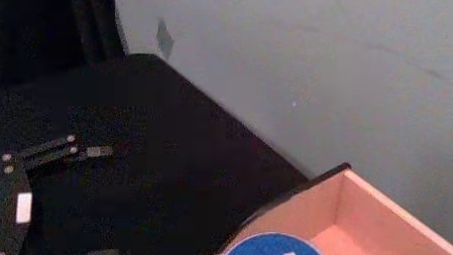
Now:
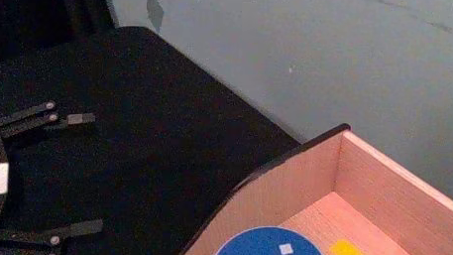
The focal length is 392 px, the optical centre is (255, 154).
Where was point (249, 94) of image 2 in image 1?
[254, 124]
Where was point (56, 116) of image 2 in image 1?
[76, 149]
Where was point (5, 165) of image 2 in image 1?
[28, 195]
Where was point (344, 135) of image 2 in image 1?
[345, 174]
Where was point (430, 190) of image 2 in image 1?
[425, 229]
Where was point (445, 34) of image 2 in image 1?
[440, 81]
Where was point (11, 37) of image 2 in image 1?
[25, 60]
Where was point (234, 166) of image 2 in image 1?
[238, 194]
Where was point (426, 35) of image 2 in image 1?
[423, 81]
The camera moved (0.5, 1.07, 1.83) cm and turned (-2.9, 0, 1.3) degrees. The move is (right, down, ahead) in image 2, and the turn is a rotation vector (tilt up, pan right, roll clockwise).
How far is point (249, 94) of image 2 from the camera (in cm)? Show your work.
In image 1: (254, 124)
Lens distortion: small
Without the rotation = (254, 124) rotated by (2.9, 0, -1.3) degrees = (253, 104)
Parallax in y = 104 - 94 = 10 px
Pixels from centre = 104 - 154 = -50 px
Depth = (focal length * move down - pixels from centre * move ahead) / parallax = (392 * 1.07 - (-50) * 1.83) / 10 = (419.44 - (-91.5)) / 10 = 510.94 / 10 = 51.1 cm
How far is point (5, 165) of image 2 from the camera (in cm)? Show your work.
In image 1: (28, 195)
Lens distortion: small
Without the rotation = (28, 195) rotated by (2.9, 0, -1.3) degrees = (30, 180)
Parallax in x = 30 - 5 = 25 px
Pixels from centre = 30 - 255 = -225 px
Depth = (focal length * move right - pixels from centre * move ahead) / parallax = (392 * 0.5 - (-225) * 1.83) / 25 = (196 - (-411.75)) / 25 = 607.75 / 25 = 24.3 cm
